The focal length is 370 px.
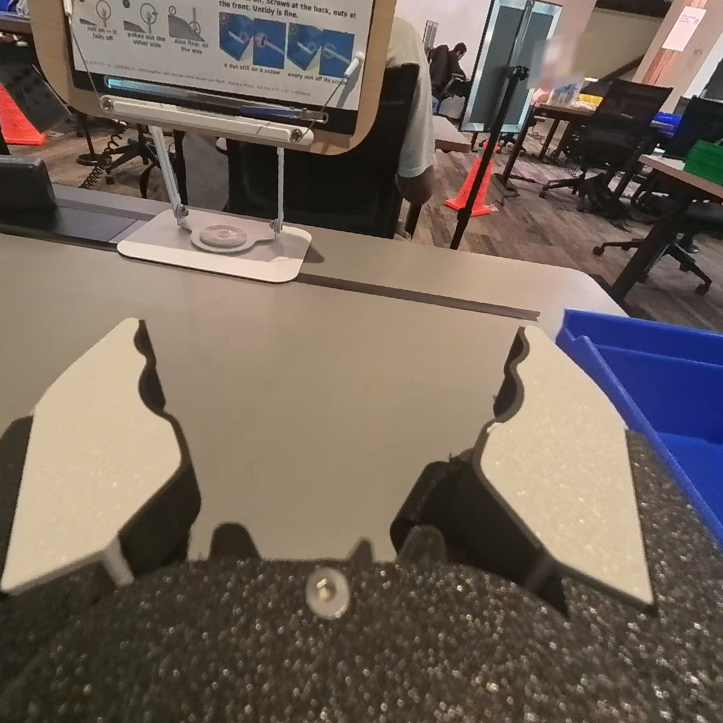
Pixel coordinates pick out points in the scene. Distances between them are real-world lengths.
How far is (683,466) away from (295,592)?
0.393m

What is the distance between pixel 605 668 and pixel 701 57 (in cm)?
720.1

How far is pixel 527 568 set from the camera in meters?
0.066

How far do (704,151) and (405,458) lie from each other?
93.82 inches

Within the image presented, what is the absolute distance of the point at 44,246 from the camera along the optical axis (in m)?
0.398

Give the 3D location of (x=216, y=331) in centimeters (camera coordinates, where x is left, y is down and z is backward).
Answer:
(14.4, -3.1, -34.9)

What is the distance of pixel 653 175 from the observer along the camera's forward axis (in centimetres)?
246.5

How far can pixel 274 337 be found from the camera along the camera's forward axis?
1.183 ft

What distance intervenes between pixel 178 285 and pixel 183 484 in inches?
15.19

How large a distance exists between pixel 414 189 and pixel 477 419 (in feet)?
2.998

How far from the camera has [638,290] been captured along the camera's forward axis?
246.4 cm

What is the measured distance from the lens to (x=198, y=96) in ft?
1.121

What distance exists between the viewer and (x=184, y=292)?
15.24 inches

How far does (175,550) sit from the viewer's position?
0.681ft

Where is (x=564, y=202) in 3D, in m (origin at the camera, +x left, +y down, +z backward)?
(-2.009, -1.629, -3.832)

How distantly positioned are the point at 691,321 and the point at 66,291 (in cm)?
286.7

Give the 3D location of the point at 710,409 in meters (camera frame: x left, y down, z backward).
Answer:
(-0.289, 0.037, -0.343)

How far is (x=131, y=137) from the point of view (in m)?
3.292
